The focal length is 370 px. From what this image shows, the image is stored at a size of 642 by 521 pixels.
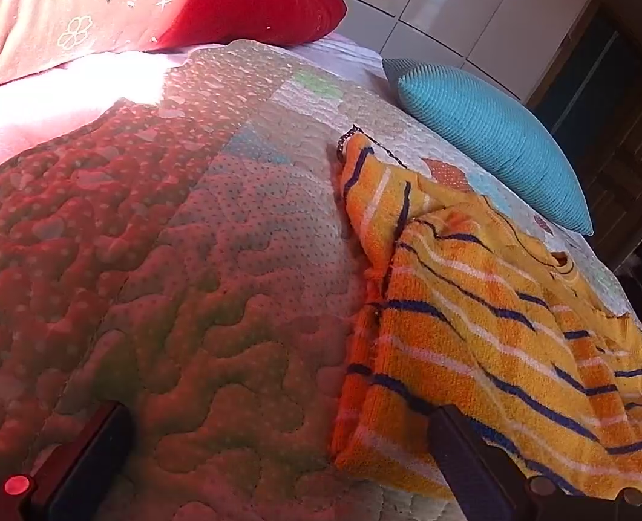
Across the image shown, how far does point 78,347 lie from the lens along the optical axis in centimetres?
9.7

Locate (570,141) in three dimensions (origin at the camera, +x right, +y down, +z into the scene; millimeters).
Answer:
(2201, -1089, 2611)

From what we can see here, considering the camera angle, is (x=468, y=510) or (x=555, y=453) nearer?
(x=468, y=510)

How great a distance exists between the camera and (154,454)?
0.088 meters

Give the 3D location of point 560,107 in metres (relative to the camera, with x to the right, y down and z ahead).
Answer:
(2.023, -1.322, 2.468)

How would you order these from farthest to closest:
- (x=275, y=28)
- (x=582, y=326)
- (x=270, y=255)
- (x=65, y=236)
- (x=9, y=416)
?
(x=275, y=28), (x=582, y=326), (x=270, y=255), (x=65, y=236), (x=9, y=416)

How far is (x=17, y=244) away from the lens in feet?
0.350

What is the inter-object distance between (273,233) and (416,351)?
0.093 meters

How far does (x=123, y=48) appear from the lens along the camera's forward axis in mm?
286

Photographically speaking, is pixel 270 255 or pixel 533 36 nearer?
pixel 270 255

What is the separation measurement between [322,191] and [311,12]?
567 mm

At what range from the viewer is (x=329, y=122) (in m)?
0.359

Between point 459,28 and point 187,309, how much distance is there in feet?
6.929

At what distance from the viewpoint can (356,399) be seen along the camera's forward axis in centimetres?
12.7

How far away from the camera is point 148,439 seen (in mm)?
90

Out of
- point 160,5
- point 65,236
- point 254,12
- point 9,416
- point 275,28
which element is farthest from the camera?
point 275,28

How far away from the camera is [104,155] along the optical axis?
6.51 inches

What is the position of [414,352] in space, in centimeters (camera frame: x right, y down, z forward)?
(3.4, 3.2, 12.9)

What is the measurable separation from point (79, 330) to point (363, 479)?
11.0cm

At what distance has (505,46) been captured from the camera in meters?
1.626

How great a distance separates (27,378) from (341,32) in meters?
2.096

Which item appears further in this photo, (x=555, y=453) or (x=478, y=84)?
(x=478, y=84)

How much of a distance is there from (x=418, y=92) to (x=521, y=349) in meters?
0.426
